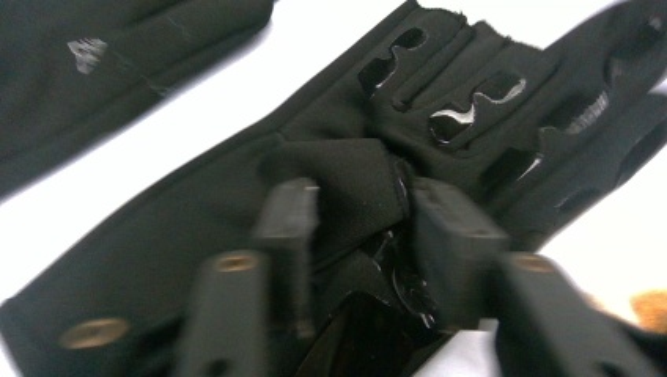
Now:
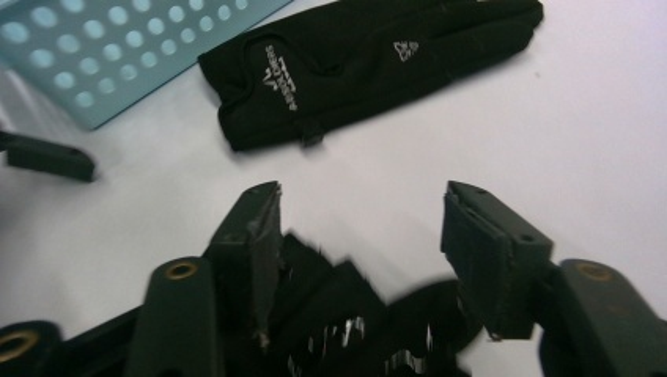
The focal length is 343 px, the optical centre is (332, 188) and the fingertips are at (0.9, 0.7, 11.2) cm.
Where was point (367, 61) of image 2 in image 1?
[29, 81]
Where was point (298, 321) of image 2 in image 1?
out of view
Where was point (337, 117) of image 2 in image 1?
out of view
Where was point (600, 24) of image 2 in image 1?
out of view
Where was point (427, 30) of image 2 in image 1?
[118, 15]
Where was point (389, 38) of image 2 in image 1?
[61, 36]
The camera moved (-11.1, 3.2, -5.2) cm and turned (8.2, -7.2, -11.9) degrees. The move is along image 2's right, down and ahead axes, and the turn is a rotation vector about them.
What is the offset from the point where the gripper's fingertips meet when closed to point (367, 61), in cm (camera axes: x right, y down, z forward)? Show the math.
Same point in image 1: (29, 81)
Lens distortion: small
Corrected for the turn = (29, 81) rotated by (-8.2, 7.2, 11.9) degrees = (128, 92)
Parallax in x = 128 - 367 = -239 px
Pixels from centre = 128 - 332 = -204 px
Depth = (focal length * move right - pixels from centre * move ahead) / parallax = (343 * (-11.1) - (-204) * (-5.2)) / (-239) = (-3807.3 - 1060.8) / (-239) = -4868.1 / (-239) = 20.4 cm
Right of the camera = (x - centre x) * depth / focal length = (367 - 332) * 20.4 / 343 = 2.1 cm
Down from the camera = (y - centre y) * depth / focal length = (61 - 188) * 20.4 / 343 = -7.6 cm
Offset = (right, down, depth) - fingertips = (2.1, -7.6, 20.4) - (0.9, 0.7, 11.2) = (1.2, -8.3, 9.2) cm
If I closed now, would that point be between the fingertips? no
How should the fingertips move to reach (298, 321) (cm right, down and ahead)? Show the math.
Same point in image 1: out of view, so can't triangulate
Depth by eye: about 12.8 cm
Right of the camera = (x - centre x) * depth / focal length = (298 - 332) * 12.8 / 343 = -1.3 cm
Down from the camera = (y - centre y) * depth / focal length = (321 - 188) * 12.8 / 343 = 5.0 cm
Offset = (right, down, depth) - fingertips = (-1.3, 5.0, 12.8) - (0.9, 0.7, 11.2) = (-2.2, 4.3, 1.6) cm
If I closed now, would that point be between the fingertips? no
